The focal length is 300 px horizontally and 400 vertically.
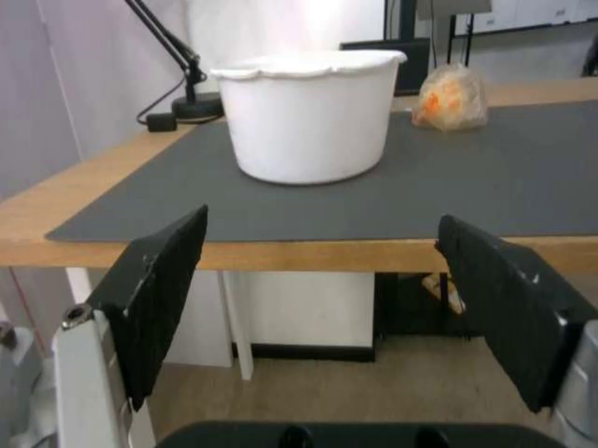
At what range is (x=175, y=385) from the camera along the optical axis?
3.816 ft

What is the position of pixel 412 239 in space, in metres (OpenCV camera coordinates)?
(0.097, 0.009, 0.257)

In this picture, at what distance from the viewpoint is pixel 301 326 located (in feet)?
3.804

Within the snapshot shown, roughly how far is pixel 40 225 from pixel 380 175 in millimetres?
375

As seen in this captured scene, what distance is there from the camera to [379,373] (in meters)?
1.134

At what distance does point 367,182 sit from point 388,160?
6.4 cm

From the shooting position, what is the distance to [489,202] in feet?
0.941

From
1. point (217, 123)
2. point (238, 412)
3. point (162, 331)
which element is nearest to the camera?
point (162, 331)

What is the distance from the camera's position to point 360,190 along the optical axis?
0.330m

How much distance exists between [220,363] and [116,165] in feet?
2.943

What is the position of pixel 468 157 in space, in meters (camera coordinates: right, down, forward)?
(0.212, -0.063, 0.375)

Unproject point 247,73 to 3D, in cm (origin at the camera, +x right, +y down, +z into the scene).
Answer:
(-4.9, -11.1, 29.7)

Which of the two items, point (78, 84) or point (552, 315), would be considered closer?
point (552, 315)

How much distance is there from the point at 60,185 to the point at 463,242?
19.07 inches

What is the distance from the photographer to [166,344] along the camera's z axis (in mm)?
97

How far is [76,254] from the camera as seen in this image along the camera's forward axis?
0.303 metres

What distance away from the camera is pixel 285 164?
334 millimetres

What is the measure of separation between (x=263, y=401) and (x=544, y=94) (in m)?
1.034

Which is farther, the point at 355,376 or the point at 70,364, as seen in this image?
the point at 355,376

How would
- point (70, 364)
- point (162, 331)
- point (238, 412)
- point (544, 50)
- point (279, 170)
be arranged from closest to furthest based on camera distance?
1. point (70, 364)
2. point (162, 331)
3. point (279, 170)
4. point (238, 412)
5. point (544, 50)

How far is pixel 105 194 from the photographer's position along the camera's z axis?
36.6 centimetres

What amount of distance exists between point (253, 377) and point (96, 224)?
0.960 m

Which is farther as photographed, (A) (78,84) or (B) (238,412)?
(B) (238,412)
